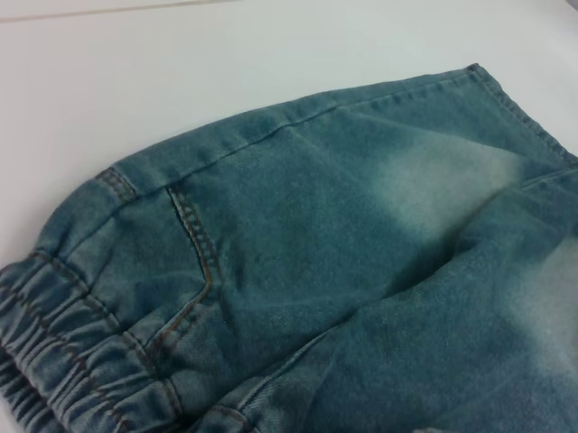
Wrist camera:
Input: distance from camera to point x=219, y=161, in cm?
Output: 33.8
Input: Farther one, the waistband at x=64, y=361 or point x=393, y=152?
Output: point x=393, y=152
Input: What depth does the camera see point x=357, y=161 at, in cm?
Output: 39.3
